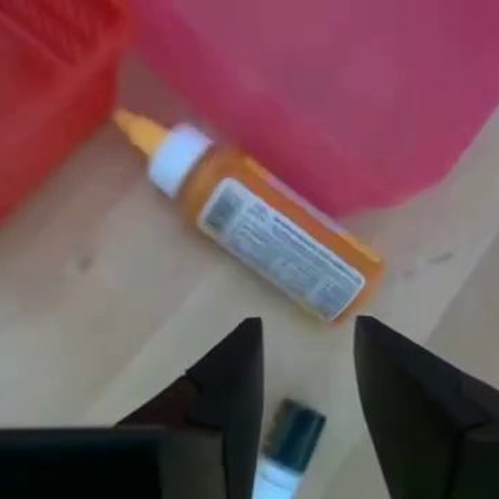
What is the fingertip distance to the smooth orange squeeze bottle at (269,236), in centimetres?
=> It's 6.4 centimetres.
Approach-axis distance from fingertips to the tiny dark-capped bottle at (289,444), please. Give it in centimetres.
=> The tiny dark-capped bottle at (289,444): 3.5 centimetres.
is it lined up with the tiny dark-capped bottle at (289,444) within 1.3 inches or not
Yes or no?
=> no
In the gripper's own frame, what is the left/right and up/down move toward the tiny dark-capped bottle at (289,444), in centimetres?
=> Shift 0.1 centimetres left and 6.8 centimetres down.
